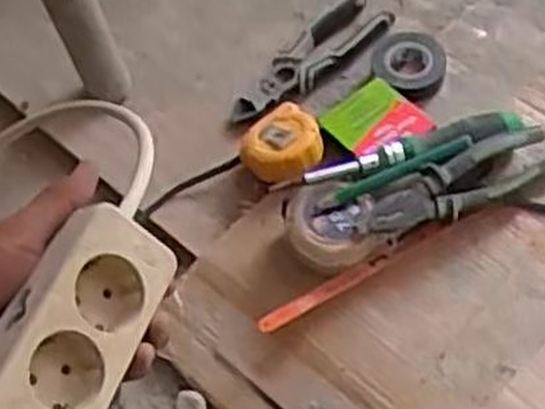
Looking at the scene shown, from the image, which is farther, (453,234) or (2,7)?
(2,7)

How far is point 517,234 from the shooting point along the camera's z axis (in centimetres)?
74.5

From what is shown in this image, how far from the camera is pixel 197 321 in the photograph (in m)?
0.725

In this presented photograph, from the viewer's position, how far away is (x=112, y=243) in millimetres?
459

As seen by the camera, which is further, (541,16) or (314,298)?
(541,16)

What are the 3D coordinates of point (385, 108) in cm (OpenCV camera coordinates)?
(9.8, -8.3, 79.7)

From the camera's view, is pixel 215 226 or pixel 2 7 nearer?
pixel 215 226

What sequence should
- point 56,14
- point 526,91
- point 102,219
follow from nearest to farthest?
1. point 102,219
2. point 56,14
3. point 526,91

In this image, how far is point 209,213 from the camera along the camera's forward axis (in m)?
0.792

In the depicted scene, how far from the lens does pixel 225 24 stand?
91.3cm

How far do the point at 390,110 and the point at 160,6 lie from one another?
0.276 metres

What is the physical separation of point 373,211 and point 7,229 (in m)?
0.334

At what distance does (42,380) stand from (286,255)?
1.032 ft

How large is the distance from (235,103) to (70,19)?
162mm

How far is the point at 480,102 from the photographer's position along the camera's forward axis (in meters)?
0.847

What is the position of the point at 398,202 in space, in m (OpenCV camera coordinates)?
(0.098, -0.002, 0.712)

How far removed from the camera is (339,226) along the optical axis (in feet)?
2.345

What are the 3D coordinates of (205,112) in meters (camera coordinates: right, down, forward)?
(-0.061, -0.083, 0.842)

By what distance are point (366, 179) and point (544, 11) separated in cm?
26.6

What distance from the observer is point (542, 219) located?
2.472 feet

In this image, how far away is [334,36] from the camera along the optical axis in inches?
34.20

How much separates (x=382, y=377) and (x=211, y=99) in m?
0.309

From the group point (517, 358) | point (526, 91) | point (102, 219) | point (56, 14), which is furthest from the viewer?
point (526, 91)
